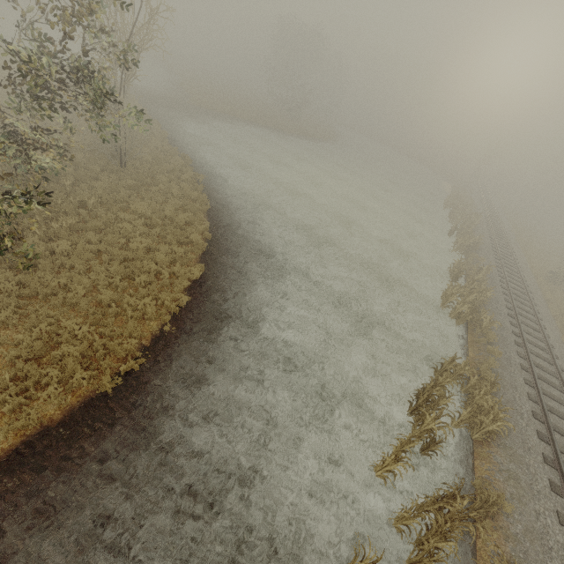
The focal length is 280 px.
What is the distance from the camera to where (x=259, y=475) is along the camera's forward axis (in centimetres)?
768

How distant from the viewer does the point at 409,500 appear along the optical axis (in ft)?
27.7

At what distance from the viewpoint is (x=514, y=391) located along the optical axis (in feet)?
40.8

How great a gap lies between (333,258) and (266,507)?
13385 mm

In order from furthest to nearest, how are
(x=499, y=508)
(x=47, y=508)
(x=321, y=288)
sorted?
(x=321, y=288)
(x=499, y=508)
(x=47, y=508)

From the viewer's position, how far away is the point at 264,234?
17.2 metres

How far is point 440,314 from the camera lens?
55.6 feet

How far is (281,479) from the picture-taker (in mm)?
7773

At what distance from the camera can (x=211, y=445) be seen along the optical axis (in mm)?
7828

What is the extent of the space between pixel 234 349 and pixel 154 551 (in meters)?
5.54

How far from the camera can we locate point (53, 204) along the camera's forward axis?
12086 mm

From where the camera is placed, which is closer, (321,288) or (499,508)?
(499,508)

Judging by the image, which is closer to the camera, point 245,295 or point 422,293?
point 245,295

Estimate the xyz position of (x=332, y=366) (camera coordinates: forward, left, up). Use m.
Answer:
(11.35, -2.04, -3.39)

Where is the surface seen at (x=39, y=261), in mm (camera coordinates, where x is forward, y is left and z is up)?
(10172, 8757, 747)

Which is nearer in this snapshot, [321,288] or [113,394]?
[113,394]

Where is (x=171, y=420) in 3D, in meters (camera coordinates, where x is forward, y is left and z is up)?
(7.94, 3.11, -3.91)

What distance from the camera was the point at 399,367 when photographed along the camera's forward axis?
1250cm

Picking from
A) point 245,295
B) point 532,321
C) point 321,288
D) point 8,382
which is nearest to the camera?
point 8,382

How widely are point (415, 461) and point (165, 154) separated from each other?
23032mm
